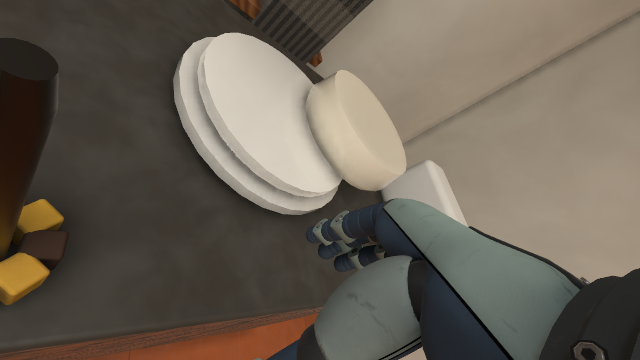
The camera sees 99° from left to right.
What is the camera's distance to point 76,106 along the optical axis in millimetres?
308

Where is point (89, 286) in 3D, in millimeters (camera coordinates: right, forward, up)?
(-211, 250, -98)

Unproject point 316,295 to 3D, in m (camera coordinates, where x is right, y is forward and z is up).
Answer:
(-0.006, 0.453, -0.192)

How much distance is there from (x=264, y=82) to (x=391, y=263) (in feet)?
1.541

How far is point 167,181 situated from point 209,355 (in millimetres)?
1046

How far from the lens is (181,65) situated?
0.412 meters

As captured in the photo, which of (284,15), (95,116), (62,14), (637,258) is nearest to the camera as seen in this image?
(95,116)

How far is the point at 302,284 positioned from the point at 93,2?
0.511 metres

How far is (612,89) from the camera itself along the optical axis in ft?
3.784

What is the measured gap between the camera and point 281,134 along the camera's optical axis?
1.498ft

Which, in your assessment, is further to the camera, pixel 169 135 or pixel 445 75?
pixel 445 75

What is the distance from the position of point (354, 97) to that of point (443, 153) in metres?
1.171

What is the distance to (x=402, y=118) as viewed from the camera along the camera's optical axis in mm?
1524

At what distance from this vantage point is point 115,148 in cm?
32.0

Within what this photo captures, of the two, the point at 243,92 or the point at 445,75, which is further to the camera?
the point at 445,75

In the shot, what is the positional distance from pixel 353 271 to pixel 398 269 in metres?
0.509

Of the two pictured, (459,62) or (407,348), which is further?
(459,62)

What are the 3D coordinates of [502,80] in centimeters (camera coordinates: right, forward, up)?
(93.1, 139.2, 50.7)

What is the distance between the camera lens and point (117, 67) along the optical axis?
1.202 ft

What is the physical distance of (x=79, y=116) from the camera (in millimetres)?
306

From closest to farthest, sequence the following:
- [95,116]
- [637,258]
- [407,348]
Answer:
[407,348]
[95,116]
[637,258]

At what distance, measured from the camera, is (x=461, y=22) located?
1.051 meters

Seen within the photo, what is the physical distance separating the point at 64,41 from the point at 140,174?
0.186 meters
